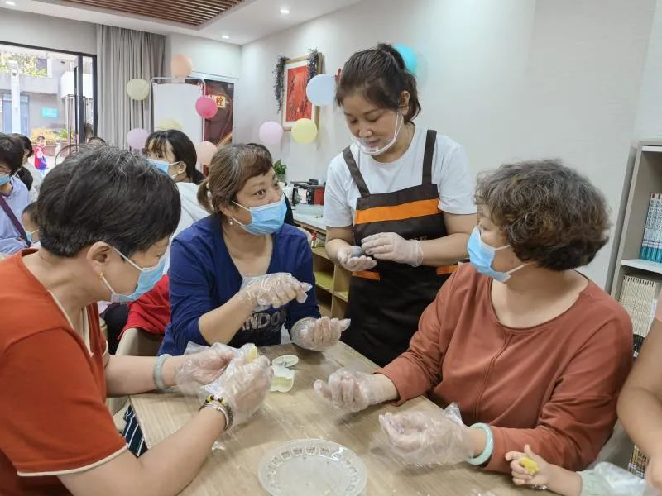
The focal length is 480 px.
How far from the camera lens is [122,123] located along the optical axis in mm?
6996

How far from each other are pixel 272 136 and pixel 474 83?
2.94 m

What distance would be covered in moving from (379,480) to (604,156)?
2191 mm

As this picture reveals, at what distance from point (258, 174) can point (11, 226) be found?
8.58 feet

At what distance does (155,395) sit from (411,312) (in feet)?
3.34

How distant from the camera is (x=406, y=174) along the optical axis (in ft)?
6.21

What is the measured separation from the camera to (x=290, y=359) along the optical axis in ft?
5.08

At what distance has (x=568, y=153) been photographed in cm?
263

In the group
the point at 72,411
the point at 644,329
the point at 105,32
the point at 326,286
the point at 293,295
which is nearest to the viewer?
the point at 72,411

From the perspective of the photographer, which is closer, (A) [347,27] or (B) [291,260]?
(B) [291,260]

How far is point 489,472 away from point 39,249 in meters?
1.06

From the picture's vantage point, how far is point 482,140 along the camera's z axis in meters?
3.48

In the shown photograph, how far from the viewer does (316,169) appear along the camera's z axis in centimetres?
542

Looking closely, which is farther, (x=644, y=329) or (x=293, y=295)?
(x=644, y=329)

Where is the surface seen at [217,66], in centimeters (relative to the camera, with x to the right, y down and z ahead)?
(-163, -260, 693)

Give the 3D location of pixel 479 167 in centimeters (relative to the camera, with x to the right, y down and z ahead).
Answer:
(108, -59, 352)

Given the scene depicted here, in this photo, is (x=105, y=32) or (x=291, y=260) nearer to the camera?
(x=291, y=260)

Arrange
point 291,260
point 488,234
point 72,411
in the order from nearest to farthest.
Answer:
point 72,411, point 488,234, point 291,260

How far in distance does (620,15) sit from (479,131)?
1207mm

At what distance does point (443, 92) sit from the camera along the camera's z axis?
3773 mm

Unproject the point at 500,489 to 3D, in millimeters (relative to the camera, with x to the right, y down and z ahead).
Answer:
(354, 507, 1013)

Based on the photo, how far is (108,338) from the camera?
9.59ft

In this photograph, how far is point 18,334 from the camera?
82cm
